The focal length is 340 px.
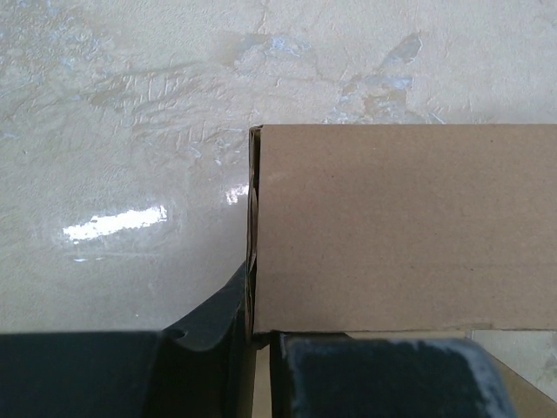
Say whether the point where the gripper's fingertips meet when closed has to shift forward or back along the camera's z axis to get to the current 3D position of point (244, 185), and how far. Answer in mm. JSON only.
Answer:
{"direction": "forward", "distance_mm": 44}

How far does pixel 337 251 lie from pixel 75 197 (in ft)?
0.517

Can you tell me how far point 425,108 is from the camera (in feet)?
0.698

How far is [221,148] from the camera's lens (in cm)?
19.2

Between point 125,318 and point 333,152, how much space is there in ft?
0.488

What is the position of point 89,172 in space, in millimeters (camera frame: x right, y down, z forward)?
(-104, -21, 180)

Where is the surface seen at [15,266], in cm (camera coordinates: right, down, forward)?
(-13.8, 2.8, 17.2)

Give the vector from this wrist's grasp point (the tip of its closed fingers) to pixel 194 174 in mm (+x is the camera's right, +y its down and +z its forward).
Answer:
(-42, -45, 40)

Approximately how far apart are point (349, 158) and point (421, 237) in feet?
0.092

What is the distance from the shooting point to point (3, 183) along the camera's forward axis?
0.173 metres

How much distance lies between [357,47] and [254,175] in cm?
15.5

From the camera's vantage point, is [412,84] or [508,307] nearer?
[508,307]

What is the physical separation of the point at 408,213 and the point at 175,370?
6.8 cm

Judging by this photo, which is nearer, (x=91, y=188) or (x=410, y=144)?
(x=410, y=144)

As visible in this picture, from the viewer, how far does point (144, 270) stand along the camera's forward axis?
18.2 centimetres

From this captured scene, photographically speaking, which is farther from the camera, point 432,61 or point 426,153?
point 432,61

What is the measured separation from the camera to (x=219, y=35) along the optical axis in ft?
0.641

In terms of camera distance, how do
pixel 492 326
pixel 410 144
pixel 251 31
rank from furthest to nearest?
pixel 251 31
pixel 410 144
pixel 492 326

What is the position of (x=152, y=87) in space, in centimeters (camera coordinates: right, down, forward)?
(-7.3, -6.9, 18.8)

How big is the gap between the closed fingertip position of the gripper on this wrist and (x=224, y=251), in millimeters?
48

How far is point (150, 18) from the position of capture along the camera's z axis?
19.0cm

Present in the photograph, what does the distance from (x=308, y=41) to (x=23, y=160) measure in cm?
17.1

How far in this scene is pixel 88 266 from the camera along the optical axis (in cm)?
17.7

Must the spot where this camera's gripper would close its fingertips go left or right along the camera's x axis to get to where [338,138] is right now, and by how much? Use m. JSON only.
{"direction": "right", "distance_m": 0.023}

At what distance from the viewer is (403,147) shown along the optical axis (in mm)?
94

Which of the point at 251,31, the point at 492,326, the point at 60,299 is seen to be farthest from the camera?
the point at 251,31

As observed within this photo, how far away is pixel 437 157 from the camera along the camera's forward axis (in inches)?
3.66
